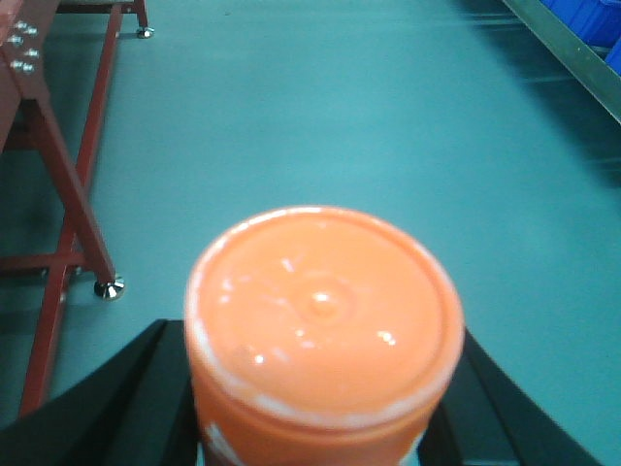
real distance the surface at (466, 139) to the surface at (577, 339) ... 0.79 m
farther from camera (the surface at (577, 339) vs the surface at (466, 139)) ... the surface at (466, 139)
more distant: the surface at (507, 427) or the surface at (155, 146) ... the surface at (155, 146)
